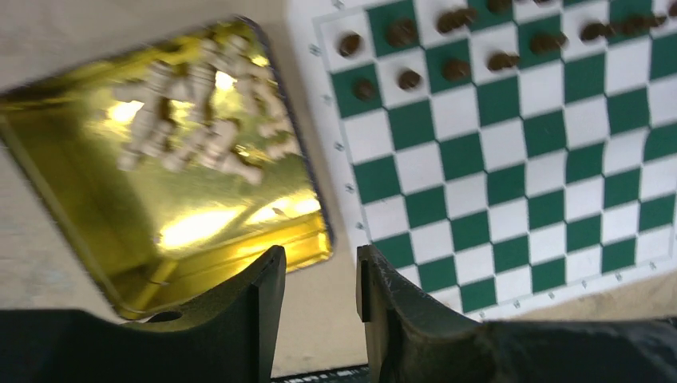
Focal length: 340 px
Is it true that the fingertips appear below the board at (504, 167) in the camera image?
yes
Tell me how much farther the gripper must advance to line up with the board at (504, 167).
13.6 centimetres
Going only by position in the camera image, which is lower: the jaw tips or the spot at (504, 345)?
the spot at (504, 345)
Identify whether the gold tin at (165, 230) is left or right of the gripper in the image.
left
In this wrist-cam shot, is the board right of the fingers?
yes
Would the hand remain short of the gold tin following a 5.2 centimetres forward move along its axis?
yes
